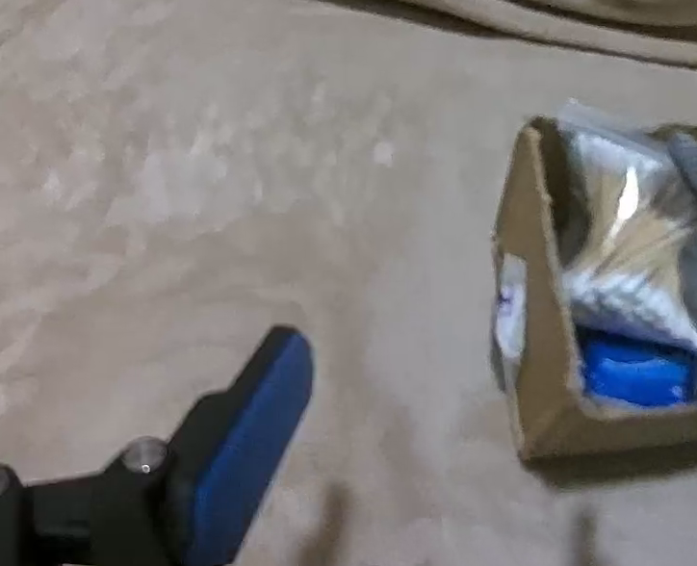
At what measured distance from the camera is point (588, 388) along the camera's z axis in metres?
0.207

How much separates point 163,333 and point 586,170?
191 mm

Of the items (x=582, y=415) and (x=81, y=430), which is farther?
(x=81, y=430)

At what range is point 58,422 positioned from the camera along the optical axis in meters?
0.230

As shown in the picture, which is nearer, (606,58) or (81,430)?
(81,430)

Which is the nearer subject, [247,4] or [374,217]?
[374,217]

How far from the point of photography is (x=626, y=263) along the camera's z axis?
19.8 centimetres

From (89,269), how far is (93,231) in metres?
0.023

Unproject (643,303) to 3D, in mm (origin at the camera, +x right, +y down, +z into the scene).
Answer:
(105, 10, 195)

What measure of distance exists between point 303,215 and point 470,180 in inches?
3.43

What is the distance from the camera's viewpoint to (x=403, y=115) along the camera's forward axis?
0.324m

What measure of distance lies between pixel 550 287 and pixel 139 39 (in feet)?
1.100

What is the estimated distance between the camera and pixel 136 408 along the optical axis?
23.4 cm

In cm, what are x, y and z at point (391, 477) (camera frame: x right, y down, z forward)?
(1.3, 7.4, 21.5)

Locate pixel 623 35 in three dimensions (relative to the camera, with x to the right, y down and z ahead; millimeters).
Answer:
(187, -172, 352)

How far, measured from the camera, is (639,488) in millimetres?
204

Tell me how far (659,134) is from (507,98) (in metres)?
0.129

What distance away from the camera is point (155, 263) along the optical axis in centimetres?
27.3

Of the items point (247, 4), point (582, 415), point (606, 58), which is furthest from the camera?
point (247, 4)

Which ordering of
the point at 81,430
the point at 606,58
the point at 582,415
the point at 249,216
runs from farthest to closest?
the point at 606,58 > the point at 249,216 > the point at 81,430 > the point at 582,415

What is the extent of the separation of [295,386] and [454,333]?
14.0 cm

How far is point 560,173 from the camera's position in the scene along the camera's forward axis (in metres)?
0.240

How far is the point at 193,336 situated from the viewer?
0.822 ft
